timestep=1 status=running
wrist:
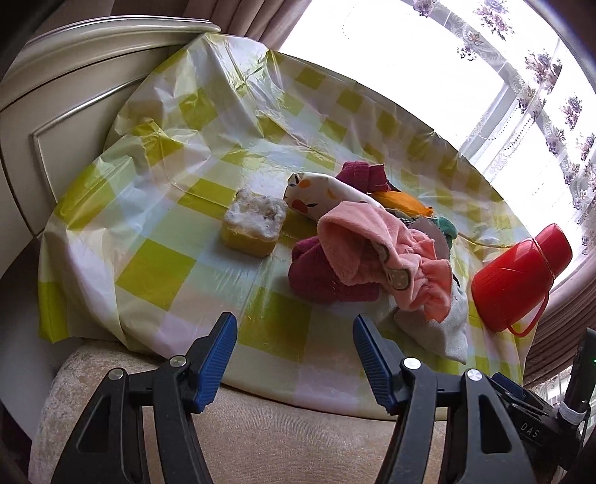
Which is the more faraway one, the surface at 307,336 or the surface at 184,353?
The surface at 307,336
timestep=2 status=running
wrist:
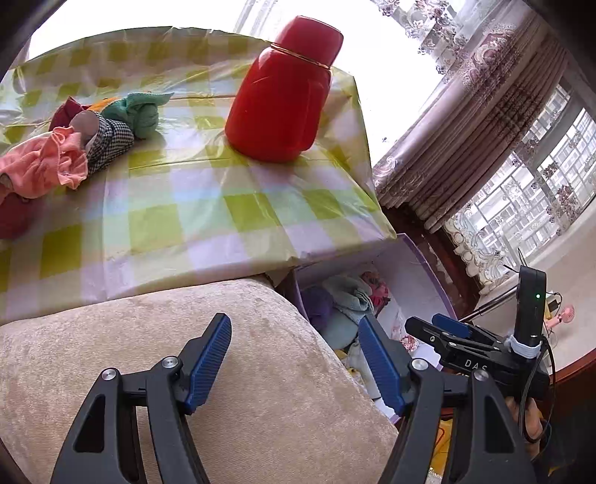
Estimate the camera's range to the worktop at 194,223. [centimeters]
22.0 cm
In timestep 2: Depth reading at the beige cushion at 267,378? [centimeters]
12.6 cm
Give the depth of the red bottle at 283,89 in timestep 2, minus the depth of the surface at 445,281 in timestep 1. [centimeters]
6.5 cm
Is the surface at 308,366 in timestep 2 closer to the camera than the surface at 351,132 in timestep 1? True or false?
True
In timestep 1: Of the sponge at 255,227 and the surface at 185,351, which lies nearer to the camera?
The surface at 185,351
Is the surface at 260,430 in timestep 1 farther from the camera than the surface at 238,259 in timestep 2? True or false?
False
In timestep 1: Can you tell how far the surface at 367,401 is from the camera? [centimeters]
16.5 cm
